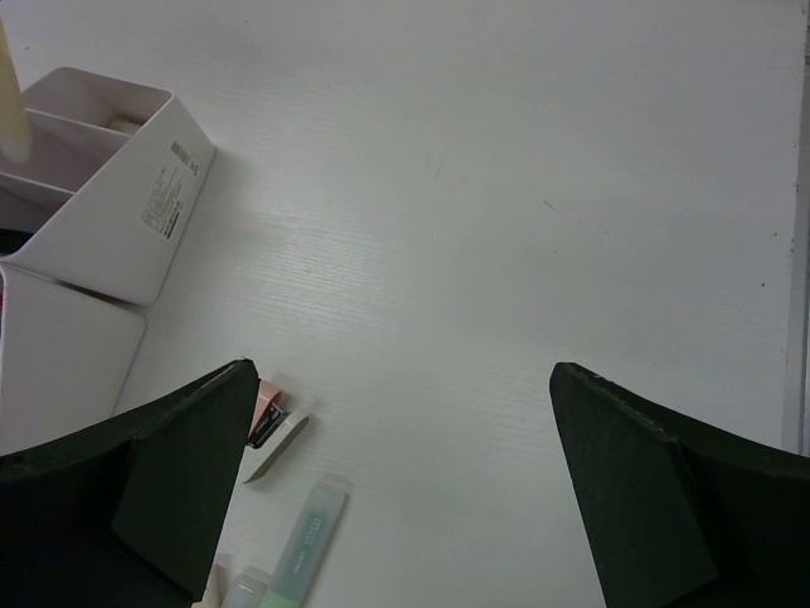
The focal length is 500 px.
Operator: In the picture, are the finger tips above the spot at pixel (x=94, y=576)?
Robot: yes
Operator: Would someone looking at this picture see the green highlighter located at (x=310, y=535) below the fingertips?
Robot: yes
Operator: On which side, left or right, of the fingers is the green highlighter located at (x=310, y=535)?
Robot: left
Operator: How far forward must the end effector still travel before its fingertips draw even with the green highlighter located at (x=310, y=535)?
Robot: 1.6 centimetres
